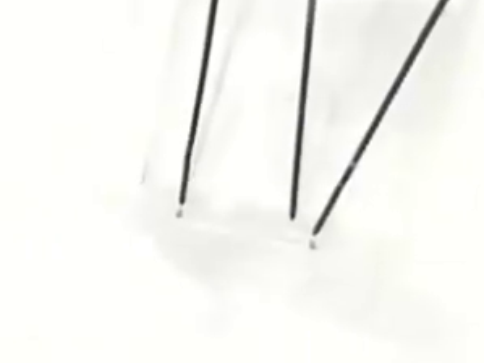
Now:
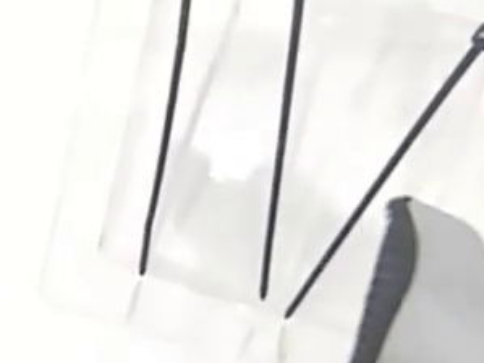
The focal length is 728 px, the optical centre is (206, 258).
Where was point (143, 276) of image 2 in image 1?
[183, 205]
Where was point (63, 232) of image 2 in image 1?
[110, 165]
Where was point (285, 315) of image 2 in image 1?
[313, 232]
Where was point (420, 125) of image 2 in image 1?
[424, 34]
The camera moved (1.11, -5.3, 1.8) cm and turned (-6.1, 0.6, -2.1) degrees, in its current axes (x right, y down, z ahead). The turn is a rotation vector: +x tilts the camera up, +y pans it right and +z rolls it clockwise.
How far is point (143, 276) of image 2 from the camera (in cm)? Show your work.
Match in image 1: (183, 205)
Lens distortion: small
With the camera's turn undone = (183, 205) rotated by (6.1, -0.6, 2.1) degrees = (178, 125)
Disparity in y = 125 − 276 = -151 px
Pixels from centre = 125 − 258 = -133 px
Depth = (focal length × move down − pixels from centre × move ahead) / disparity = (728 × (-5.3) − (-133) × 1.8) / (-151) = (-3858.4 − (-239.4)) / (-151) = -3619 / (-151) = 24.0 cm
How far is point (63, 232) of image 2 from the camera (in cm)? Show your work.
Match in image 1: (110, 165)
Lens distortion: small
With the camera's turn undone = (110, 165) rotated by (6.1, -0.6, 2.1) degrees = (105, 81)
Disparity in y = 81 − 232 = -151 px
Pixels from centre = 81 − 258 = -177 px
Depth = (focal length × move down − pixels from centre × move ahead) / disparity = (728 × (-5.3) − (-177) × 1.8) / (-151) = (-3858.4 − (-318.6)) / (-151) = -3539.8 / (-151) = 23.4 cm
